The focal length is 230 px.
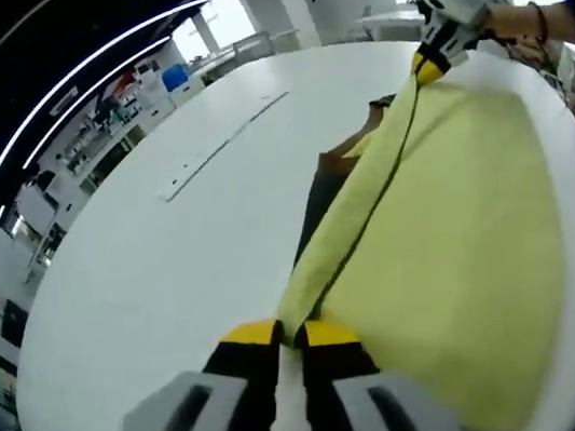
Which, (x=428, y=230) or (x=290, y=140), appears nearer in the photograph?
(x=428, y=230)

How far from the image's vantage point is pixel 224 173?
0.270 m

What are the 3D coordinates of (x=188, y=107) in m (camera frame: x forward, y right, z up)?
(0.690, -0.351, 0.387)

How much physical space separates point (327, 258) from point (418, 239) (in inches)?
2.38

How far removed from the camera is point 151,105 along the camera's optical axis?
1.811 meters

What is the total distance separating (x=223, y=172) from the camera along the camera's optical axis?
0.272 metres

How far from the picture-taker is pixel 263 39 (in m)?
2.013

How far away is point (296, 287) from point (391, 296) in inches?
2.15

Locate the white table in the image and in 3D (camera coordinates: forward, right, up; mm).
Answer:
[179,252], at (208, -108, -36)

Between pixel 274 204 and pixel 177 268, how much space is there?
111 mm

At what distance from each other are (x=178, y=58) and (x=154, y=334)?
7.599m

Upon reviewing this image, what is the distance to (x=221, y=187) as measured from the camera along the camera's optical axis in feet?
0.824

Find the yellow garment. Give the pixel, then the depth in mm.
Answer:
(449, 219), 127 mm

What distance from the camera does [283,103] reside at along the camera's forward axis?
356mm

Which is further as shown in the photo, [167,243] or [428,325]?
[167,243]

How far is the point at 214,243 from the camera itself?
0.647ft

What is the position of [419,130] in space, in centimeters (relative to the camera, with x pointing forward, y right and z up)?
(19.0, 13.2, 8.7)

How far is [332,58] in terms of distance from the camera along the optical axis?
18.85 inches

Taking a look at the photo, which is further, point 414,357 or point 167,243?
point 167,243
